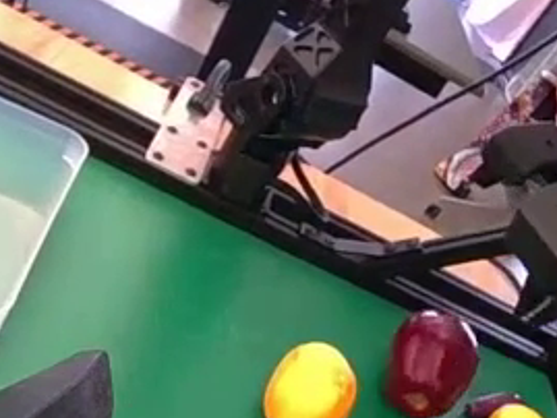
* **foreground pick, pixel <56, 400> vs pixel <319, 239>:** Pixel <56, 400>
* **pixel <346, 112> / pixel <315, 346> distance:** 19.2 centimeters
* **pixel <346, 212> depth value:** 70.5 centimeters
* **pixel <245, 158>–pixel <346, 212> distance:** 18.1 centimeters
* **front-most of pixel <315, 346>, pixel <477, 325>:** Pixel <315, 346>
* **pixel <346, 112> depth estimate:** 53.0 centimeters
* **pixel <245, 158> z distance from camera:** 56.0 centimeters
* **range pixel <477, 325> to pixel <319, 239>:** 17.8 centimeters
